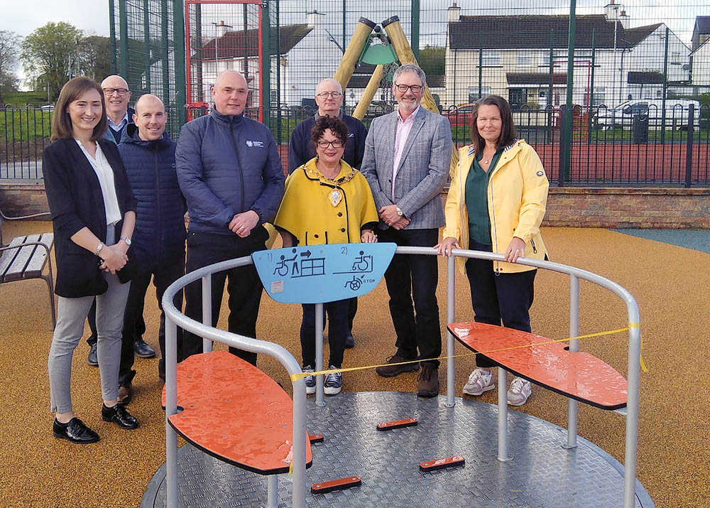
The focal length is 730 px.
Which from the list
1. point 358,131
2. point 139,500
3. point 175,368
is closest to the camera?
point 175,368

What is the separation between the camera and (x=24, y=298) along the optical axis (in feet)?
23.0

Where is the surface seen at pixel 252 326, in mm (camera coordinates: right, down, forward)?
(-649, 458, 4598)

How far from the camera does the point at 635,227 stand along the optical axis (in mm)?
11477

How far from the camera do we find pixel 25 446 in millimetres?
3832

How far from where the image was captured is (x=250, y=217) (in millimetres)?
4246

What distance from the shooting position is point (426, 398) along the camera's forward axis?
14.8ft

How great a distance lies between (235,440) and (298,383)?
549 mm

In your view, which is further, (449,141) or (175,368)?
(449,141)

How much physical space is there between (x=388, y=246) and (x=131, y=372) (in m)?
1.87

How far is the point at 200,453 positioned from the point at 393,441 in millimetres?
1012

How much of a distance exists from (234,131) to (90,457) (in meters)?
2.00

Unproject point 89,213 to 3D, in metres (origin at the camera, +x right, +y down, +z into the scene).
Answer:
(-1.37, -0.21, 3.76)

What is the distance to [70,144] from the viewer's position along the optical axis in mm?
3705

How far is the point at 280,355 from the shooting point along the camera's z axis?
218 centimetres

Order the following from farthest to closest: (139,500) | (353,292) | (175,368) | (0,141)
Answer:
(0,141) → (353,292) → (139,500) → (175,368)

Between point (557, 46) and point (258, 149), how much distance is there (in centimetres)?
1150

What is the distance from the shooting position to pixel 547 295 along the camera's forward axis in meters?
7.20

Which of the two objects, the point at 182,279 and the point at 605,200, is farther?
the point at 605,200

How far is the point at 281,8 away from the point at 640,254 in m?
7.31

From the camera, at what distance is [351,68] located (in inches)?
329

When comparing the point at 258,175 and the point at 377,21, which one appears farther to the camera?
the point at 377,21

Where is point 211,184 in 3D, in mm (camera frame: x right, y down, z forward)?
(-850, -413, 4320)
